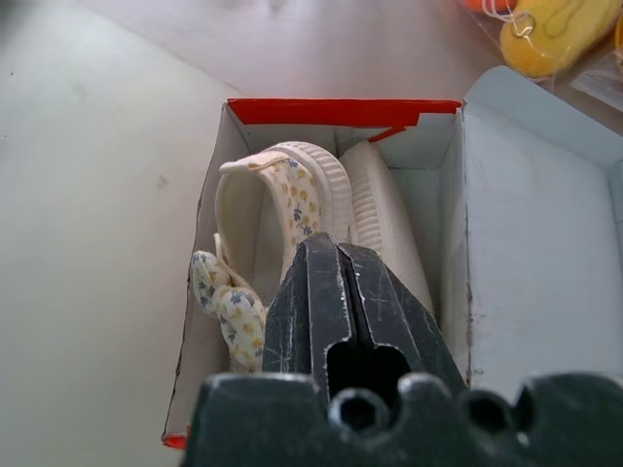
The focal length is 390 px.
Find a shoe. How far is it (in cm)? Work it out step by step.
Pixel: (382, 218)
Edge pixels: (358, 238), (409, 224)
Apparent size = √((409 - 358)² + (238 - 224)²) = 53 px
Physical size ≈ 2.9 cm
Depth = focal length × physical size / apparent size = 390 × 2.9 / 53 = 21.3 cm
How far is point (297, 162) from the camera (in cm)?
19.7
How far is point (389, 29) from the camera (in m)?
0.338
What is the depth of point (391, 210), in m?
0.205
